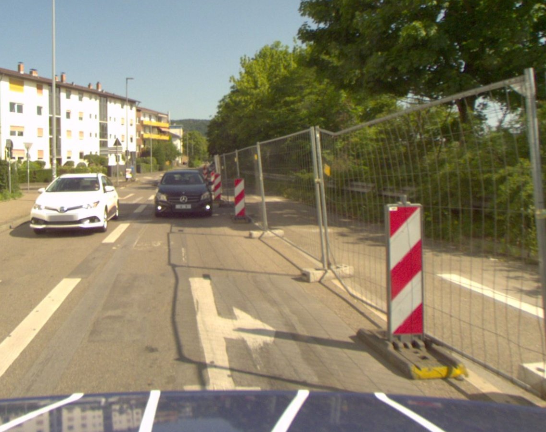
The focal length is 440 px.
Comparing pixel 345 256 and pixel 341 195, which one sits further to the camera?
pixel 341 195

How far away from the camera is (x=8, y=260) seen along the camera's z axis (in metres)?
7.41

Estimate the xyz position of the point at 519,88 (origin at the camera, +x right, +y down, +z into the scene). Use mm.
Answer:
(5451, -3035, 11898)

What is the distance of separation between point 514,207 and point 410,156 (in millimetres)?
6753

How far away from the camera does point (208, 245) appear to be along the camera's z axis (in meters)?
9.30

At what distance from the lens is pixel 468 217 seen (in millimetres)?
9497

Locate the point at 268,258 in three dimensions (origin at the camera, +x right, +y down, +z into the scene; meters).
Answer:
(-0.20, 0.76, 8.28)

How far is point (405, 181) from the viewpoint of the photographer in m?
11.7

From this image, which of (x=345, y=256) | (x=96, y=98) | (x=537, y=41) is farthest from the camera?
(x=96, y=98)

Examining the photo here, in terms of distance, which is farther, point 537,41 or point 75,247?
point 537,41

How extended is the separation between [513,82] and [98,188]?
1067 cm

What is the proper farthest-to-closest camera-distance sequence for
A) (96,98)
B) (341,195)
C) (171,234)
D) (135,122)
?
(135,122)
(96,98)
(341,195)
(171,234)

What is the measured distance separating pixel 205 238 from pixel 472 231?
5245 millimetres

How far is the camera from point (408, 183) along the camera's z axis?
1164 cm

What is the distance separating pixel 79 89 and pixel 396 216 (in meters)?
58.3

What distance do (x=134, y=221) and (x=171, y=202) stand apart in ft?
4.20

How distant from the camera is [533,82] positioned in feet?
39.2

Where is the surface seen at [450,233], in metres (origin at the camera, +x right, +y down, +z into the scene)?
(3.13, 0.28, 9.60)

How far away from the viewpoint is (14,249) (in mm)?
8423

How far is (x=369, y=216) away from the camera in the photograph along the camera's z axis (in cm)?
1292

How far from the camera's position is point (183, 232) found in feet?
36.2

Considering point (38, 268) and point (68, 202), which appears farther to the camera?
point (68, 202)

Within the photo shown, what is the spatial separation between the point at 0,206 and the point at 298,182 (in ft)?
45.0
